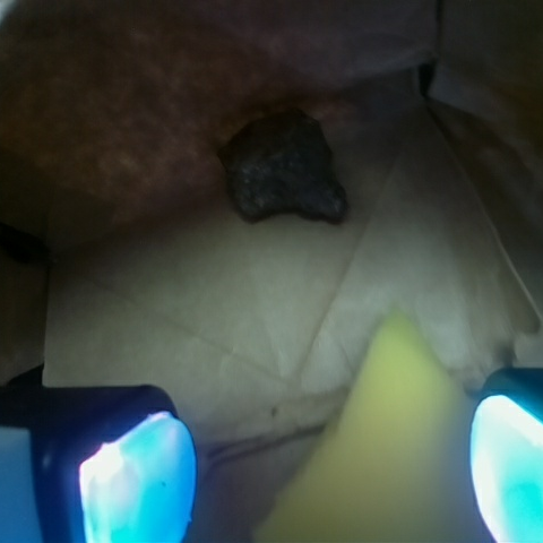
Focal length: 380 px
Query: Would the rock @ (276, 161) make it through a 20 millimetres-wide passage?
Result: No
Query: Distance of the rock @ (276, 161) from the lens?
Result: 10.4 centimetres
